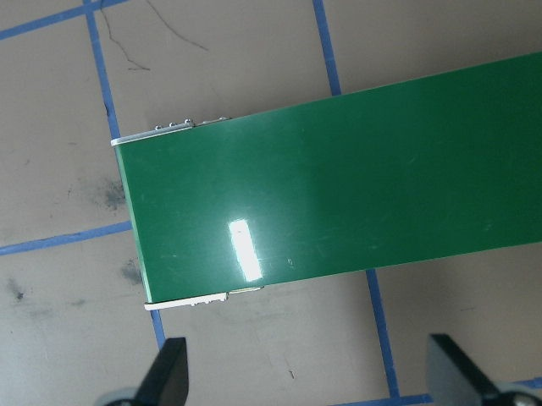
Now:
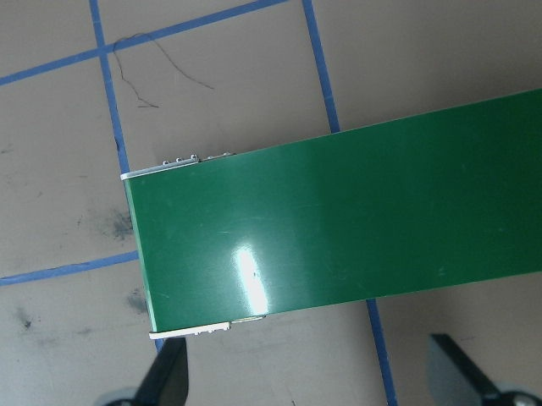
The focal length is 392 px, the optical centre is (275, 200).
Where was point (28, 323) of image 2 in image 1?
[20, 295]
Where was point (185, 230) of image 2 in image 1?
[179, 198]
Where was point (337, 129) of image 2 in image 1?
[338, 92]
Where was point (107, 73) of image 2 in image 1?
[94, 32]
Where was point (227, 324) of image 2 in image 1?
[224, 295]
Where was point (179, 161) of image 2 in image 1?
[172, 125]
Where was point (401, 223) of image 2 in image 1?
[405, 191]
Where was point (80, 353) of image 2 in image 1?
[74, 325]
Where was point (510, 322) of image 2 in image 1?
[511, 292]
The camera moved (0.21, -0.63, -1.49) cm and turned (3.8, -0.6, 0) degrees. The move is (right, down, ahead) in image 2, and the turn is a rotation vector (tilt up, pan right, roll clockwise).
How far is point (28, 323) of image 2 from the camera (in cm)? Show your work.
In image 1: (20, 295)
Lens distortion: small
Without the rotation = (20, 295) rotated by (-3.8, 0.6, 0) degrees = (21, 322)
Parallax in x = 21 - 28 = -7 px, too small to triangulate
Depth: about 47.1 cm
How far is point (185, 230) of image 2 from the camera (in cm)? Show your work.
In image 1: (179, 198)
Lens distortion: small
Without the rotation = (179, 198) rotated by (-3.8, 0.6, 0) degrees = (183, 224)
Parallax in y = 224 - 230 = -6 px, too small to triangulate
Depth: about 37.5 cm
